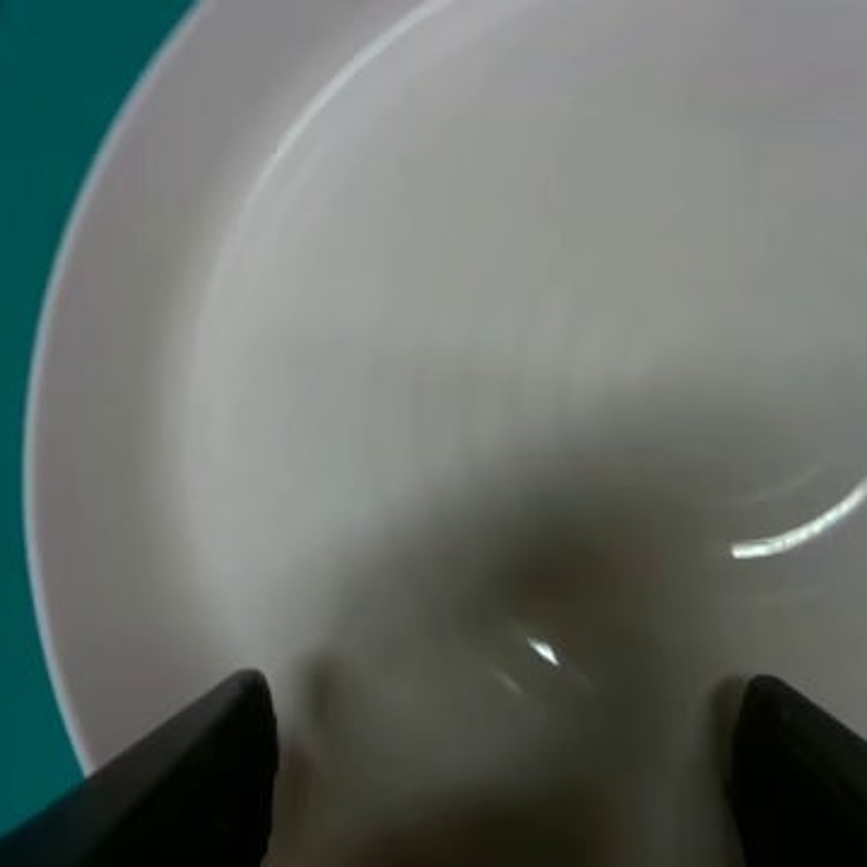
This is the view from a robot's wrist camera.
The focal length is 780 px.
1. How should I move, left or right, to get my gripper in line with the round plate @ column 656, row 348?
Right.
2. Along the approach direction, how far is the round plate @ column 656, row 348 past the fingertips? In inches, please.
1.4in.
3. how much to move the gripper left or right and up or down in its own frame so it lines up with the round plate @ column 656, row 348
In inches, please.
0.9in to the right, then 1.4in up.
